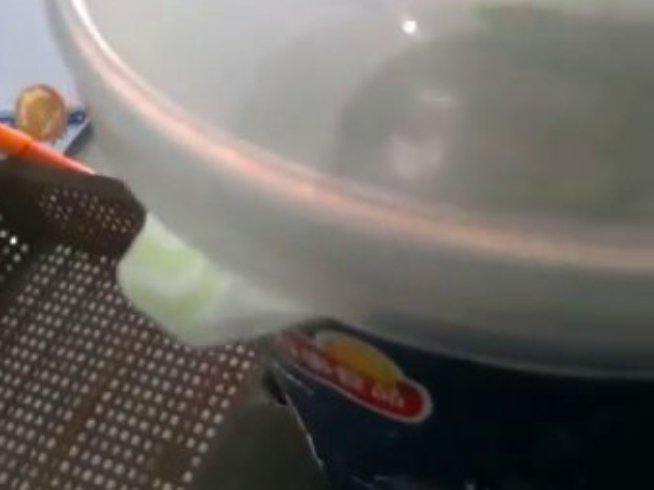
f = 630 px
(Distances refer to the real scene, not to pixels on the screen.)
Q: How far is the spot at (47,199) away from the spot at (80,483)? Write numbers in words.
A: twenty-four centimetres
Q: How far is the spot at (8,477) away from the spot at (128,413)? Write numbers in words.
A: nine centimetres
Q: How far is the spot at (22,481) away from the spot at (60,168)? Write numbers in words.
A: twenty-four centimetres
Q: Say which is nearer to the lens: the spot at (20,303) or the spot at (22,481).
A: the spot at (22,481)
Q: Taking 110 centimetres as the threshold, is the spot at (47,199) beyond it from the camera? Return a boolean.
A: false
